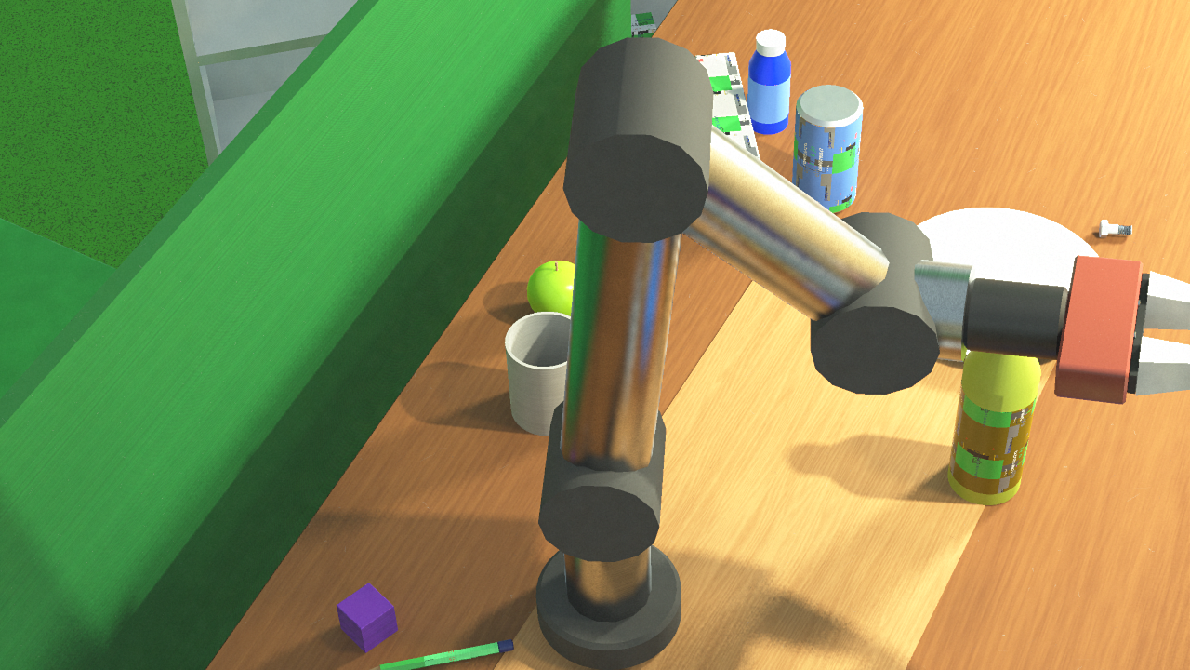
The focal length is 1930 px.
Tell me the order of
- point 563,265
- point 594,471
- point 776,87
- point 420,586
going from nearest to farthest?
point 594,471 → point 420,586 → point 563,265 → point 776,87

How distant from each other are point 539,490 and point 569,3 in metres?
0.902

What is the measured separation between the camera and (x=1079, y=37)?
2181 millimetres

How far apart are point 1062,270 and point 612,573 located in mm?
626

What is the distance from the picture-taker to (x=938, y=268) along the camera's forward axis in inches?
55.15

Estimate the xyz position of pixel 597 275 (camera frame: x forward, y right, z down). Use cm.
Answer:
(131.7, 0.2, -4.0)

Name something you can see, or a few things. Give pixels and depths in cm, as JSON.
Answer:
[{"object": "bottle", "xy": [769, 84], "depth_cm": 203.0}, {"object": "bolt", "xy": [1113, 229], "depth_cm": 193.8}]

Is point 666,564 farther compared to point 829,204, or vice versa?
point 829,204

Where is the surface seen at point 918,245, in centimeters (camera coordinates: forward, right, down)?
(142.8, 23.9, -6.6)

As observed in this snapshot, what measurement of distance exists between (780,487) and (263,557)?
2.077 feet

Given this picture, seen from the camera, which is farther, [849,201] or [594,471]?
[849,201]

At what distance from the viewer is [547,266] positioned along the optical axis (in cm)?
186.3

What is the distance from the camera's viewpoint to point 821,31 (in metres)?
2.205

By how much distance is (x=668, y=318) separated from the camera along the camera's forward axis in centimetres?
137.1

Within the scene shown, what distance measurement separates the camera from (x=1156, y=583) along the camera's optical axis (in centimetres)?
164.0

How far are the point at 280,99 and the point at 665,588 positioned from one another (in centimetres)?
61.8

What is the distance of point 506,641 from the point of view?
5.270ft

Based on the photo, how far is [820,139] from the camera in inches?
75.23
